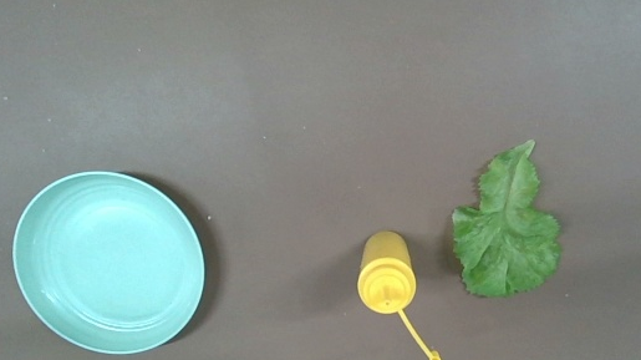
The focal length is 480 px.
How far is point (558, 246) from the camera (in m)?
0.53
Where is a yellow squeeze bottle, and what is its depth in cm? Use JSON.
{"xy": [387, 280], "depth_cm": 38.2}
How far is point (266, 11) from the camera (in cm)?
48.0
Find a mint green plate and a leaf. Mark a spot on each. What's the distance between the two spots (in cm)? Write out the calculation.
Mint green plate: pixel (107, 258), depth ≈ 52.1 cm
Leaf: pixel (505, 239), depth ≈ 51.8 cm
Gap across the image ≈ 43.3 cm
Depth gap = 52.1 - 51.8 = 0.3 cm
Straight-line distance = √(gap across the image² + depth gap²) = √(43.3² + 0.3²) = 43.3 cm
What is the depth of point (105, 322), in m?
0.53
